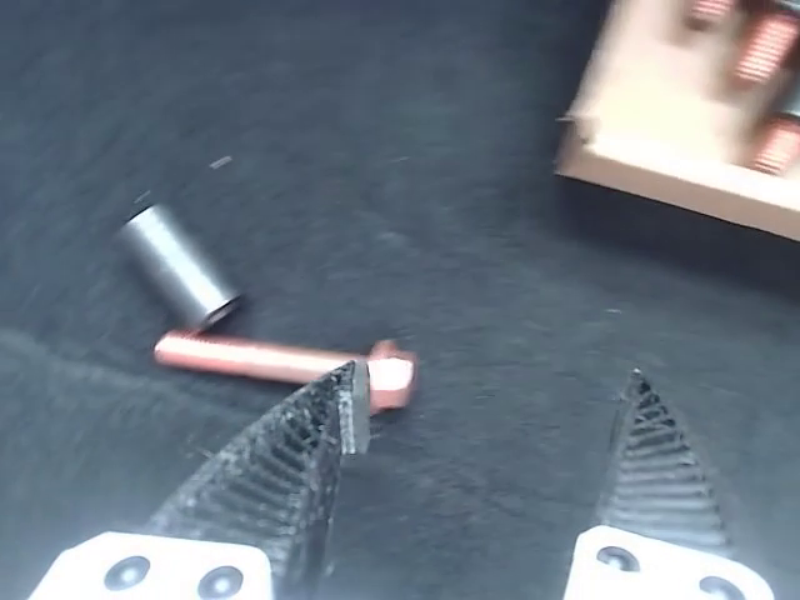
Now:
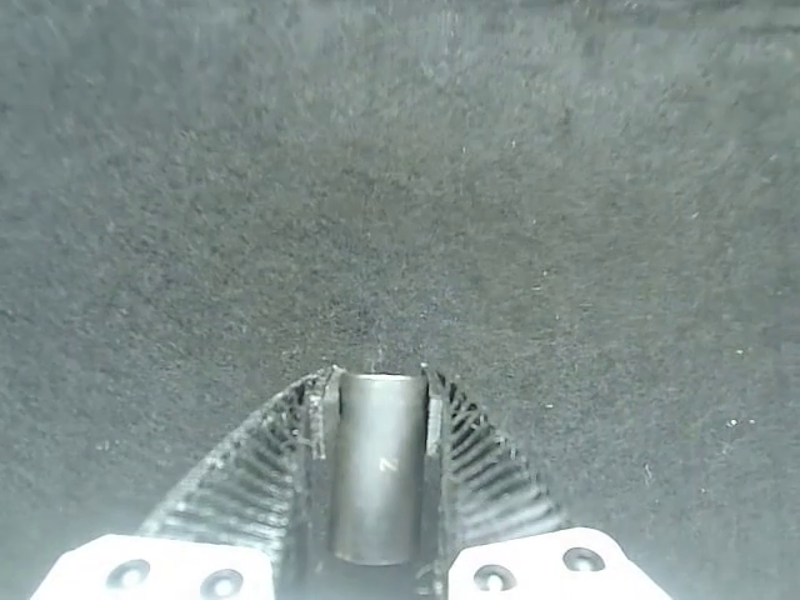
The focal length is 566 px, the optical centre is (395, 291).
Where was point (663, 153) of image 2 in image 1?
out of view
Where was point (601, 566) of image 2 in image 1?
on the gripper
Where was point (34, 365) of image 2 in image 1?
out of view
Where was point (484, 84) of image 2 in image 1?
out of view
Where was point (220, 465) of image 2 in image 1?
on the gripper
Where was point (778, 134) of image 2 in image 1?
out of view
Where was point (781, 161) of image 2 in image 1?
out of view
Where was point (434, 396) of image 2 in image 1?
moved
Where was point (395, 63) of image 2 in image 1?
out of view
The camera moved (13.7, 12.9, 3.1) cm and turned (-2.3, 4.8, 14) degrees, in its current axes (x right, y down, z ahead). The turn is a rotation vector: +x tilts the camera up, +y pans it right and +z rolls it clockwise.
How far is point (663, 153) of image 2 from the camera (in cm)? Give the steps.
In image 1: out of view, so can't triangulate
Estimated depth: about 15.2 cm
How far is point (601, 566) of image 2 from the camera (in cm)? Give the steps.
In image 1: it moves with the camera, so can't triangulate
Estimated depth: about 7.7 cm
